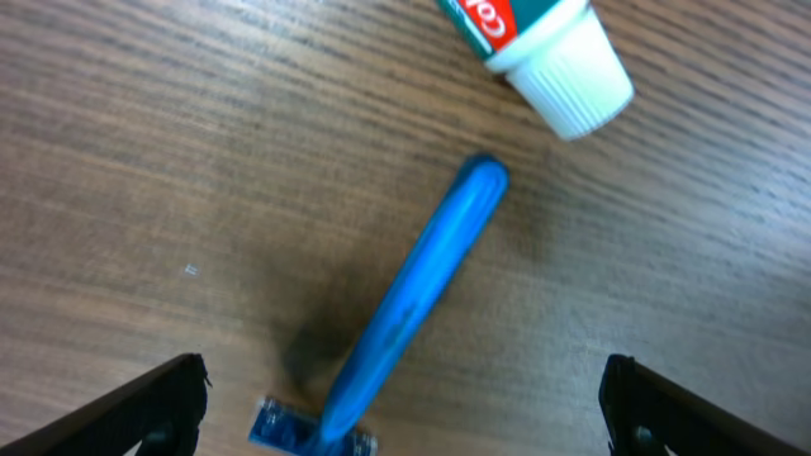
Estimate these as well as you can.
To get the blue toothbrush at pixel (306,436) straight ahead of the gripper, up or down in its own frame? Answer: down
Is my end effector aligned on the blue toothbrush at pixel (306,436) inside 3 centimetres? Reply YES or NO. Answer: NO
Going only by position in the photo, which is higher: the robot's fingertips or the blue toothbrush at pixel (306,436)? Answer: the robot's fingertips
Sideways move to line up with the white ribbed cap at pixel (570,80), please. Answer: 3 centimetres right
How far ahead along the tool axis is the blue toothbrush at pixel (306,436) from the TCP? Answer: roughly 2 centimetres
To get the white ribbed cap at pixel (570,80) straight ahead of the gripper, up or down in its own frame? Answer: up
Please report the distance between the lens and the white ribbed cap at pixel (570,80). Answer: roughly 7 centimetres
